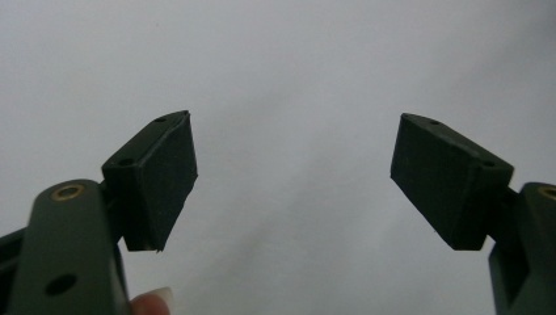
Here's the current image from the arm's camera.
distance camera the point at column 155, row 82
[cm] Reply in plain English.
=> The range from the camera to the point at column 155, row 82 is 21 centimetres.
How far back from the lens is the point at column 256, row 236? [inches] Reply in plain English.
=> Seen from the camera, the point at column 256, row 236 lies at a depth of 6 inches.
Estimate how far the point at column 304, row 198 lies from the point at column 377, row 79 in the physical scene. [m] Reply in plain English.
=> In the real scene, the point at column 377, row 79 and the point at column 304, row 198 are separated by 0.10 metres, point to point.
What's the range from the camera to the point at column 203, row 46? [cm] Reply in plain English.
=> The camera sees the point at column 203, row 46 at a depth of 22 centimetres.
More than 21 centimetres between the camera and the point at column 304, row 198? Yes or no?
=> no
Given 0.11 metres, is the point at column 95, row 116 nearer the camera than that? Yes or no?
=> no
